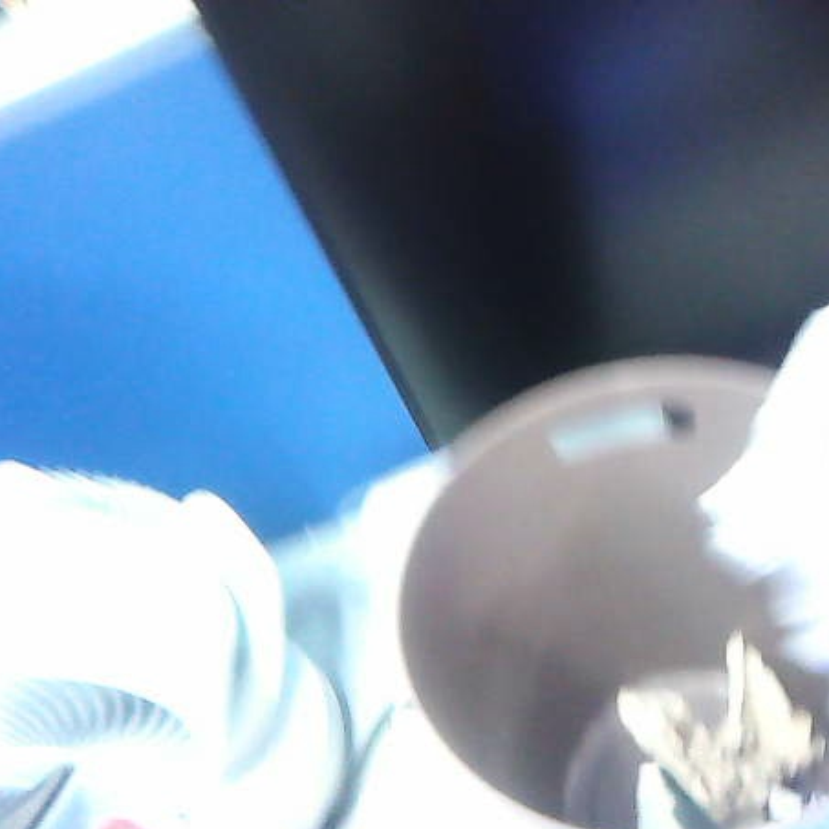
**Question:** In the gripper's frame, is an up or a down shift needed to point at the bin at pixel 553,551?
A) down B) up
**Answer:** A) down

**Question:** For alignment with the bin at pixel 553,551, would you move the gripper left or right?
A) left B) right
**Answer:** B) right

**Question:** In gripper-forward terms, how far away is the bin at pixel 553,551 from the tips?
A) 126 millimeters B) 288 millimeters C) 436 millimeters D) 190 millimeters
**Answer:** B) 288 millimeters

